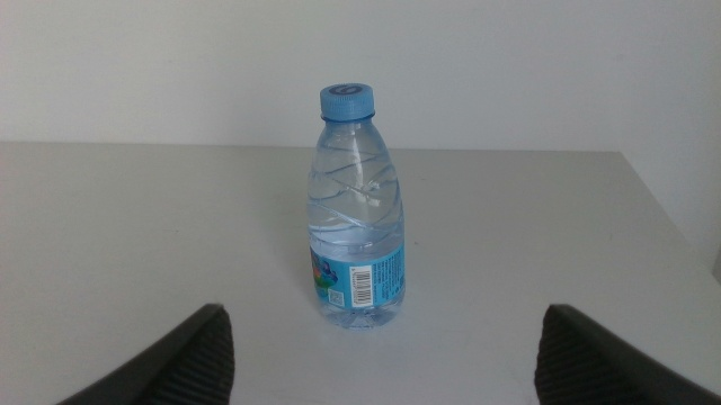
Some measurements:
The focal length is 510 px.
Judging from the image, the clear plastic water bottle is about 16.5cm long.
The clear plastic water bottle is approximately 6.1cm in width.
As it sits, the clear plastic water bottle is 16.2cm tall.
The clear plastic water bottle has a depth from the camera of 31.6cm.
